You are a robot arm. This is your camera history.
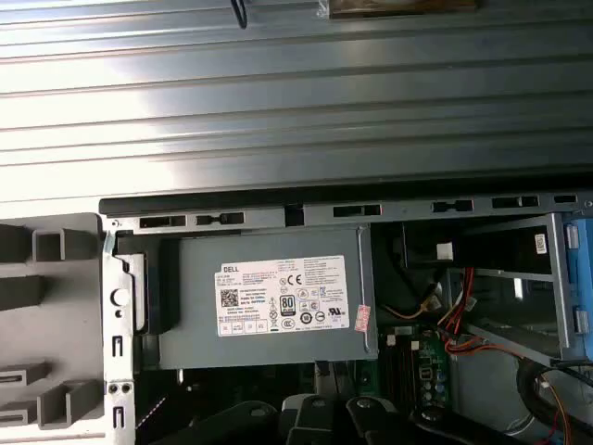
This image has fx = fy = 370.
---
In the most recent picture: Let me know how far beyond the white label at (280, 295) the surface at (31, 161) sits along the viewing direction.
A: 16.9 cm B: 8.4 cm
A
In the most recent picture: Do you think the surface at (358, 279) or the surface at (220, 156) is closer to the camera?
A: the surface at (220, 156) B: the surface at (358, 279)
B
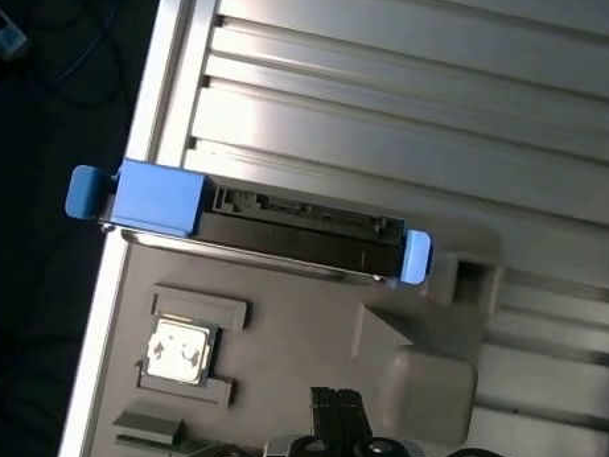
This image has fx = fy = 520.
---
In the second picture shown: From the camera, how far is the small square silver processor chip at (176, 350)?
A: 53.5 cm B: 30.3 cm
B
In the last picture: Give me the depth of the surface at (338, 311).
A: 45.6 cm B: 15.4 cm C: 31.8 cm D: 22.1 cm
C
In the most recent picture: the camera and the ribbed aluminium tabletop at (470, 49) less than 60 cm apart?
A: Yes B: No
A
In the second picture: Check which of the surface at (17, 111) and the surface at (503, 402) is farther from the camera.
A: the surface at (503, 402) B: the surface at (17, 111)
B
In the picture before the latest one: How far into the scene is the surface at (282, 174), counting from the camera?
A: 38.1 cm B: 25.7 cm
A
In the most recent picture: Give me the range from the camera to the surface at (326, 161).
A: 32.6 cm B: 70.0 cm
A
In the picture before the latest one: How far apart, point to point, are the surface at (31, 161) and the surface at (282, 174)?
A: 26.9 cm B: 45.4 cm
A
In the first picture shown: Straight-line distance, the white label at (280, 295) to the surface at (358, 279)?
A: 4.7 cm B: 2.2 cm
A
